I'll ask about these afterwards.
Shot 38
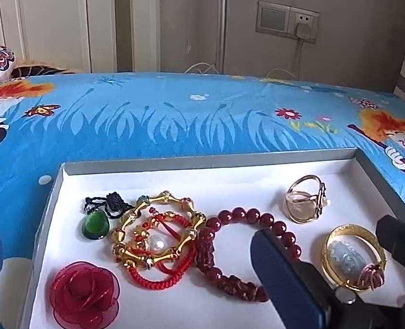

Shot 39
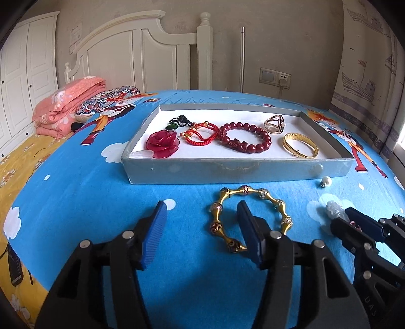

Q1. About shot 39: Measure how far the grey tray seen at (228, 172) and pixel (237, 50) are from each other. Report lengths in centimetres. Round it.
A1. 82

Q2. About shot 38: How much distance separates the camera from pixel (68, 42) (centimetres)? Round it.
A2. 77

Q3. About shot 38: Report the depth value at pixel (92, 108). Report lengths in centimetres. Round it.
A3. 36

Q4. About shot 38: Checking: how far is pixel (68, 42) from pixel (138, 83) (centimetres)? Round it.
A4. 51

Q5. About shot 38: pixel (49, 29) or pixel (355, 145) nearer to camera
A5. pixel (355, 145)

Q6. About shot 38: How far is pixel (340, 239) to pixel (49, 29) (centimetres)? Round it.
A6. 89

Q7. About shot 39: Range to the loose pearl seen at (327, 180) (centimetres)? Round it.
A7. 14

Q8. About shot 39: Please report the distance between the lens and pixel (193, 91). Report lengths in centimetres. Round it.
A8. 46

